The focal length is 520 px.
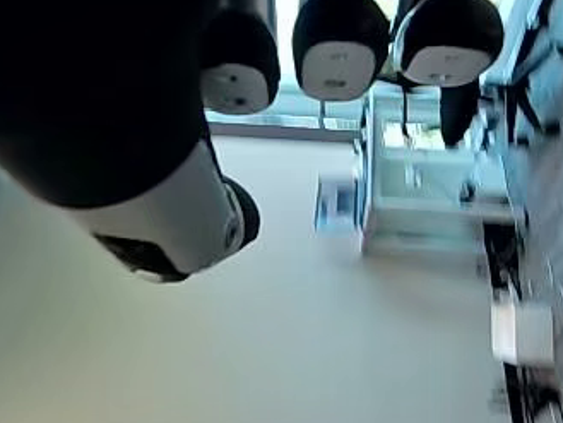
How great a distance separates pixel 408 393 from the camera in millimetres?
2485

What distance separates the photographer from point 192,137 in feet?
0.26

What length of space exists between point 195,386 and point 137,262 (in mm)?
2590

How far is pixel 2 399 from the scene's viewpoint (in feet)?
8.35

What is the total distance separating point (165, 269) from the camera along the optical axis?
11.9cm

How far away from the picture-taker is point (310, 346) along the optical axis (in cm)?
262.0

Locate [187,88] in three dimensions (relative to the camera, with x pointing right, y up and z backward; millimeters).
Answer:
(-13, 18, -73)

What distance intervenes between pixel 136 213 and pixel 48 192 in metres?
0.01

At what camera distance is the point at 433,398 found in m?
2.46

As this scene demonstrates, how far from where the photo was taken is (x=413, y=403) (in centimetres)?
245.9

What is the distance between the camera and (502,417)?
2405 millimetres

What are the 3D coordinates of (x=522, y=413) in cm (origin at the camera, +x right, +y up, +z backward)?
(108.0, -89.6, -237.9)

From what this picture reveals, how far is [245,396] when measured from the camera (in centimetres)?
250.8

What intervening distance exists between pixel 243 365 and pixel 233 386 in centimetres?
10.3

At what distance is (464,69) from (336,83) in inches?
1.47

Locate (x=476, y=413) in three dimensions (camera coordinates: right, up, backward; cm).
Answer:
(88.7, -90.9, -242.1)

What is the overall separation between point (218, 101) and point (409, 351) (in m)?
2.62
